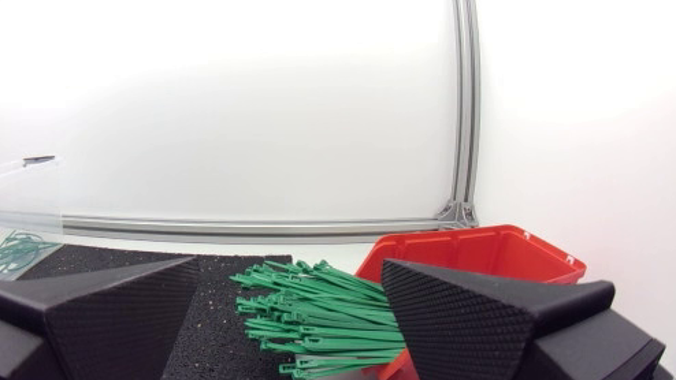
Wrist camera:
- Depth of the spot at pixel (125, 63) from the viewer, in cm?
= 50.4
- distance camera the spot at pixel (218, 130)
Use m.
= 0.575
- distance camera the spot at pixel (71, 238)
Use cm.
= 50.5
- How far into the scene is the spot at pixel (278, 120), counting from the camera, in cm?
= 58.9
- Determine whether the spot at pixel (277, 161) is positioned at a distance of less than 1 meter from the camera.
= yes
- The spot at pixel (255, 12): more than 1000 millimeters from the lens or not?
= no
